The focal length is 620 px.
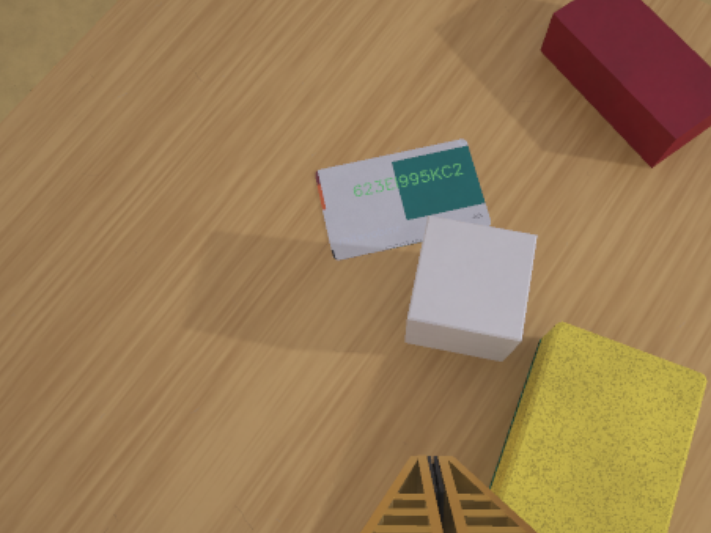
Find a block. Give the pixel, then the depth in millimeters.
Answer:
(471, 288), 265 millimeters

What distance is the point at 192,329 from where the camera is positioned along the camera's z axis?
317 mm

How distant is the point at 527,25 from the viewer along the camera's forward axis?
1.203ft

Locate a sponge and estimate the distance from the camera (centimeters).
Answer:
[600,456], 25.2 centimeters

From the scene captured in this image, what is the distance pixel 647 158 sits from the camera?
33.1 cm

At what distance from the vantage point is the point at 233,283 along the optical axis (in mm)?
324

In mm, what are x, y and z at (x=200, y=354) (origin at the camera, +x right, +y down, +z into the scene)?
(-78, 45, 313)

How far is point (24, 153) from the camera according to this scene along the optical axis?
0.36m

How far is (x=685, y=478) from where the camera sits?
279 millimetres

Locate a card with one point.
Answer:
(398,197)

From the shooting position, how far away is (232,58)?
371 mm

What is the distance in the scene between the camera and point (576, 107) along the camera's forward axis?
34.7cm

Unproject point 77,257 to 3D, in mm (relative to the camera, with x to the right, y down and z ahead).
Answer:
(-148, -4, 334)
